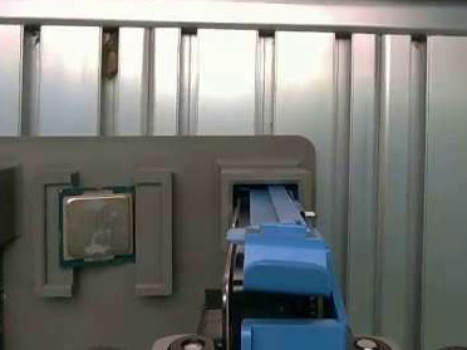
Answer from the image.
(1) how wide is the processor chip, more than 2 centimetres?
Solution: Yep
(2) Tell me how far into the scene the processor chip sits, measured from the camera. Answer in cm. Leave out the unit.
Solution: 23.8
